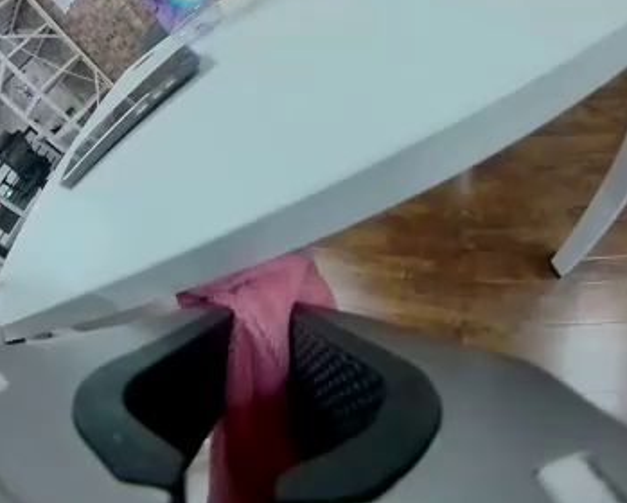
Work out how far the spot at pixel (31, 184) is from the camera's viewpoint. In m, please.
Approx. 2.016 m.

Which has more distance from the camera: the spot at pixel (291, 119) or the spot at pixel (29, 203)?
The spot at pixel (29, 203).

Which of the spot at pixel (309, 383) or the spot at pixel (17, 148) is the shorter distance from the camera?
The spot at pixel (309, 383).

